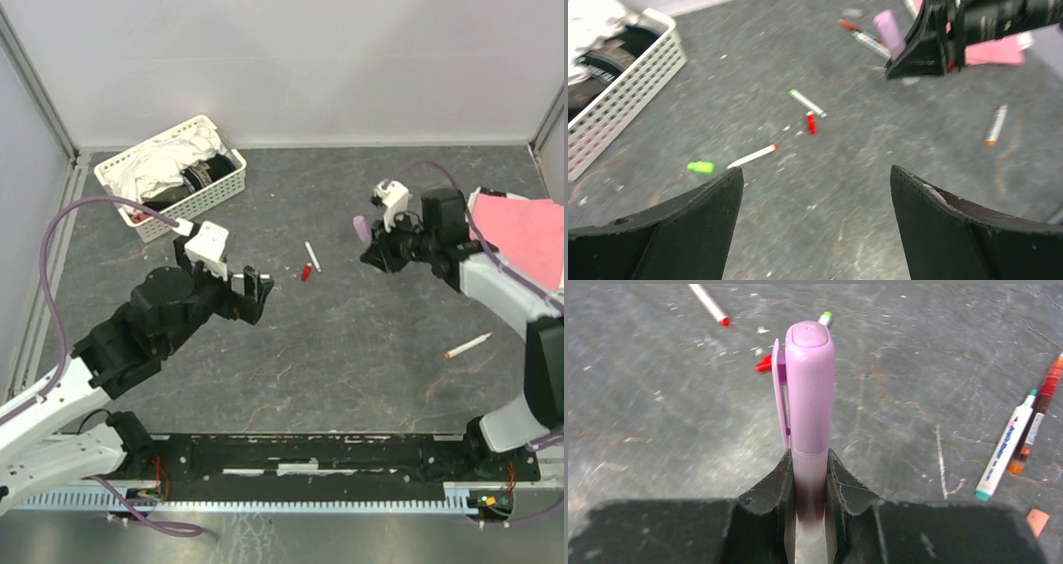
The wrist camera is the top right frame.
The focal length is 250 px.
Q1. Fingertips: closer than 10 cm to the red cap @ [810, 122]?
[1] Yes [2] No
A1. 2

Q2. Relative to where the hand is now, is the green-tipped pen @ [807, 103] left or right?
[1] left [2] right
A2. 1

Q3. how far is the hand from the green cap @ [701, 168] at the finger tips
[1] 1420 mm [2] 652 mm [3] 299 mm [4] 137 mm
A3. 3

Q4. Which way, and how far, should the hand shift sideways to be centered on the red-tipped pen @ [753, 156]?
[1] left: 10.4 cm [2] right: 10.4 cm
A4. 1

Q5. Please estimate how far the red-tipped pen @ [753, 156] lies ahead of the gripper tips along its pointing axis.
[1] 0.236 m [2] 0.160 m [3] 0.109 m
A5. 2

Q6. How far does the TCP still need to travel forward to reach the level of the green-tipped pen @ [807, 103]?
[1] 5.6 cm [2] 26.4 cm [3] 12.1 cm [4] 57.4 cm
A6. 2

